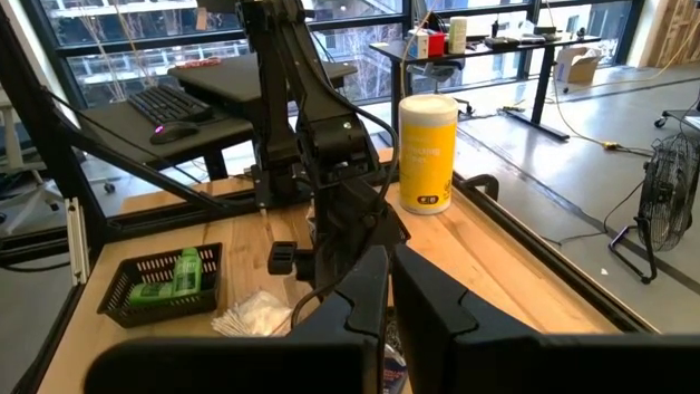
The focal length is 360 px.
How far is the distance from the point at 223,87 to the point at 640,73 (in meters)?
5.423

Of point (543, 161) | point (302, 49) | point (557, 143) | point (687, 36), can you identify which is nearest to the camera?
point (302, 49)

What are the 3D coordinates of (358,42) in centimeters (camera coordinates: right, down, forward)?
(8.6, -154.3, 360.7)

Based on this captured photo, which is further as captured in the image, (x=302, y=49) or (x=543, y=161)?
(x=543, y=161)

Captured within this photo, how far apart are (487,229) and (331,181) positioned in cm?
39.6

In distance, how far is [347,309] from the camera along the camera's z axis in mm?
66

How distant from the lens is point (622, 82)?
419.0 cm

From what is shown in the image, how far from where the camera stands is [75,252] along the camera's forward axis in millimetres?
634

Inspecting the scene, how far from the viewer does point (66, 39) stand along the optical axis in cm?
302.6

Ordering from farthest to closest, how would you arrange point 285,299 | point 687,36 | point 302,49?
point 687,36 > point 285,299 > point 302,49

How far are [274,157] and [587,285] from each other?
570 mm

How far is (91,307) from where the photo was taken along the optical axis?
1.860 ft

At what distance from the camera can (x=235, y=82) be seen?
116.6 centimetres

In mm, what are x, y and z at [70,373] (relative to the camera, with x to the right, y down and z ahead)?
(-359, 226, 470)

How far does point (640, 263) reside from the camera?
67.21 inches

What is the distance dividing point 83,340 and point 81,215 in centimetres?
24.9

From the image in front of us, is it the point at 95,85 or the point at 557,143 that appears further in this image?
the point at 95,85

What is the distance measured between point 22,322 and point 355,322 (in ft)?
7.522

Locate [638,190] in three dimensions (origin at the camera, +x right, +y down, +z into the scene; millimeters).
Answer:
(1856, -43, 2254)

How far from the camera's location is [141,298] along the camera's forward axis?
540 mm

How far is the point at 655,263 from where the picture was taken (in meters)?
1.704

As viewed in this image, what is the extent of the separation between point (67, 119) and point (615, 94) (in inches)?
187.21

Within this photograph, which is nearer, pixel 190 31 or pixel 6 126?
pixel 6 126
